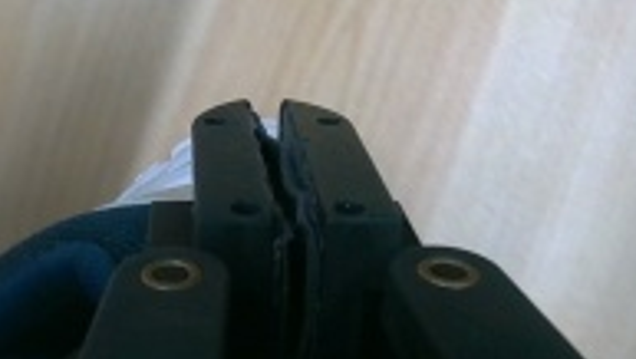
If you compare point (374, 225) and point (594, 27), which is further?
point (594, 27)

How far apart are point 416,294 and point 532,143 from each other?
0.140 metres

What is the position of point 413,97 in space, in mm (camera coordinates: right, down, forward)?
(26, -23, 206)

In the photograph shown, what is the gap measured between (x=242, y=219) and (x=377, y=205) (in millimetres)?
17

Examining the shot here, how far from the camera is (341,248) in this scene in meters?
0.087

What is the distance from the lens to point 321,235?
88 mm

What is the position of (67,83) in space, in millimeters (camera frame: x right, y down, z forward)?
(-74, -28, 203)

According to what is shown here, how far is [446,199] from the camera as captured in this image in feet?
0.672

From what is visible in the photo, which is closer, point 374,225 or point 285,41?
point 374,225

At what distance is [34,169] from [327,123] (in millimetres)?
115

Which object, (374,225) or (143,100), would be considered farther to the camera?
(143,100)

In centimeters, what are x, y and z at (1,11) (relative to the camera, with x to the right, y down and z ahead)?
(-9.5, -5.0, 20.3)

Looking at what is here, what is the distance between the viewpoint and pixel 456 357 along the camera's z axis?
0.221 feet

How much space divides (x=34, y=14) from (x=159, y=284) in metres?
0.156

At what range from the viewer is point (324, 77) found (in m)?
0.205

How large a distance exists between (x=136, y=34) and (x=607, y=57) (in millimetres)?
132

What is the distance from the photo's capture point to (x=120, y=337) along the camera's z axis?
0.218 feet

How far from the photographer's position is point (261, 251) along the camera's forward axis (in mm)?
87

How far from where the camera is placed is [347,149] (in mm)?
107

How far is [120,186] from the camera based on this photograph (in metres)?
0.202

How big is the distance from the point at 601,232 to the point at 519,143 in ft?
0.106
